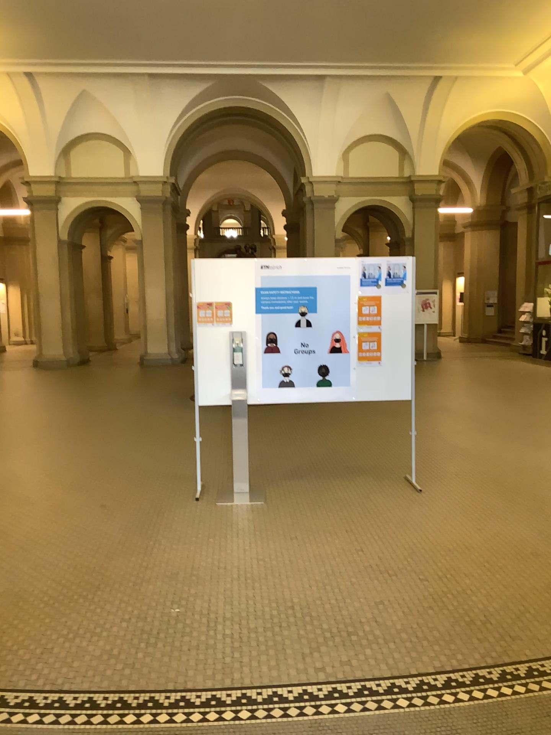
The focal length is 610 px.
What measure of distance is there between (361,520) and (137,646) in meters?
1.96

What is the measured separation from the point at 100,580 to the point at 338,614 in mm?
1373

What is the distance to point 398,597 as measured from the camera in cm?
320

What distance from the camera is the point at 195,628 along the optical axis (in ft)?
9.56

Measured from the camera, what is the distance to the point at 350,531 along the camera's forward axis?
4.11m

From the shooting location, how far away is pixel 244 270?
16.2 feet

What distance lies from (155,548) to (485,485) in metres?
2.59

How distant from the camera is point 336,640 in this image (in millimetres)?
2801

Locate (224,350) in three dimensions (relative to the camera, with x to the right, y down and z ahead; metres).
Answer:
(-0.41, -0.07, 4.96)

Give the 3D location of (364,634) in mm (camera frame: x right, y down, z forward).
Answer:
(423, 1288, 2848)

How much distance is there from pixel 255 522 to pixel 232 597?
109cm

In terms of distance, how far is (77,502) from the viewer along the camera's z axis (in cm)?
462

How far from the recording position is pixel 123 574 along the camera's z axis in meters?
3.52

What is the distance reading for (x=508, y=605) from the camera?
309cm

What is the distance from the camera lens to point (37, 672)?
2600 mm

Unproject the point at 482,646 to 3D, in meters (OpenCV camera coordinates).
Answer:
(0.94, 1.29, 2.74)
